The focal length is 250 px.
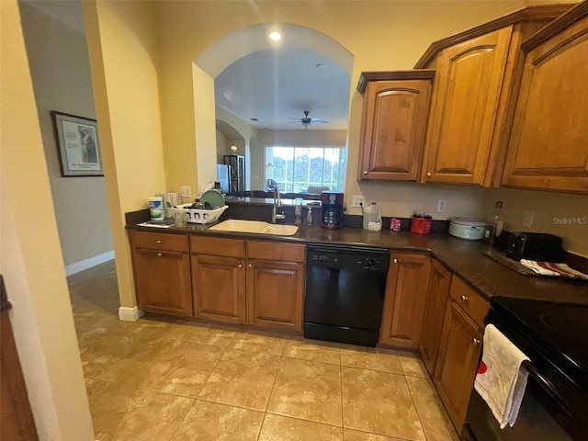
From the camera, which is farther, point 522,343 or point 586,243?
point 586,243

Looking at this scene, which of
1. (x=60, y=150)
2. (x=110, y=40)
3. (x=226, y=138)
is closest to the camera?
(x=110, y=40)

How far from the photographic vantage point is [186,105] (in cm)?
233

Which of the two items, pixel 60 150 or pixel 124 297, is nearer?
pixel 124 297

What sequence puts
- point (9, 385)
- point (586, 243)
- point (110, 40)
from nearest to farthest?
point (9, 385), point (586, 243), point (110, 40)

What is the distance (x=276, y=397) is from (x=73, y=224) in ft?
10.8

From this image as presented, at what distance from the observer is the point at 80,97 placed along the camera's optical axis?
3143 mm

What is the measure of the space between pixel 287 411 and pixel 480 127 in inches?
82.8

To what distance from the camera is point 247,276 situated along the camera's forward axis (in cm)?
202

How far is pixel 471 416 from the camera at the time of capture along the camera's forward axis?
3.77ft

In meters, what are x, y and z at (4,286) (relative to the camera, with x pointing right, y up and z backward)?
(-0.96, -0.22, -0.83)

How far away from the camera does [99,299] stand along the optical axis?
104 inches

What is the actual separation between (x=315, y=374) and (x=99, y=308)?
86.3 inches

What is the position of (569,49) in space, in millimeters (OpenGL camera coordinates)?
(1289, 803, -1170)

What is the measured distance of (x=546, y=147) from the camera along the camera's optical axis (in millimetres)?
1267

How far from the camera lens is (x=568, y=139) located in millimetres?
1167

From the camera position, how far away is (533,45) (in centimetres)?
135

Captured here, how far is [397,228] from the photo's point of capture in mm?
2203

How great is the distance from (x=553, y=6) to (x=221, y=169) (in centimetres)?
641

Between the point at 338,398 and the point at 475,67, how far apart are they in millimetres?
2235

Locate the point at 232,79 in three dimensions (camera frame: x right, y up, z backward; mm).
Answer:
(-958, 2211, -3914)

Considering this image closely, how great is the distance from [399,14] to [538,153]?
1.49m

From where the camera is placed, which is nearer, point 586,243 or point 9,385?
point 9,385
